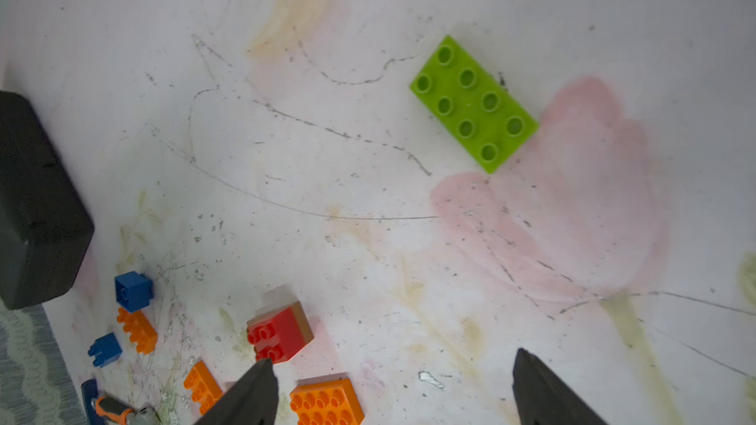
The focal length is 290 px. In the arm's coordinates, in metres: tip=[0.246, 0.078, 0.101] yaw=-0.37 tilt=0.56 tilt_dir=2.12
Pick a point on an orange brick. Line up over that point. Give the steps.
Orange brick: at (323, 403)
Where the gripper would land: (462, 277)
Offset right in the picture ~ -0.102 m
Offset up in the picture ~ -0.110 m
Picture right, in the arm's axes = (cos(yaw), sin(yaw)) = (cos(-0.37), sin(-0.37)) = (0.932, -0.362)
Picture up, in the arm's axes = (-sin(yaw), cos(yaw)) = (0.362, 0.932)
Move = offset right * picture right + offset up * picture up = -0.102 * (0.932, -0.362) + (-0.110) * (0.362, 0.932) = (-0.135, -0.066) m
New position = tip + move = (0.246, 0.078) + (-0.135, -0.066) = (0.111, 0.012) m
Length of the move = sqrt((-0.135)**2 + (-0.066)**2) = 0.150 m
Already lined up (within 0.02 m)? 0.150 >= 0.02, so no
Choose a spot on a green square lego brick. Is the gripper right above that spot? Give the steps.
Green square lego brick: at (482, 116)
Where the gripper would land: (462, 277)
Offset right in the picture ~ 0.010 m
Offset up in the picture ~ 0.085 m
Picture right, in the arm's axes = (cos(yaw), sin(yaw)) = (cos(-0.37), sin(-0.37)) = (0.932, -0.362)
Picture up, in the arm's axes = (-sin(yaw), cos(yaw)) = (0.362, 0.932)
Move = offset right * picture right + offset up * picture up = 0.010 * (0.932, -0.362) + 0.085 * (0.362, 0.932) = (0.040, 0.076) m
New position = tip + move = (0.246, 0.078) + (0.040, 0.076) = (0.286, 0.154) m
Length of the move = sqrt(0.040**2 + 0.076**2) = 0.086 m
Lined up (within 0.02 m)? 0.086 >= 0.02, so no
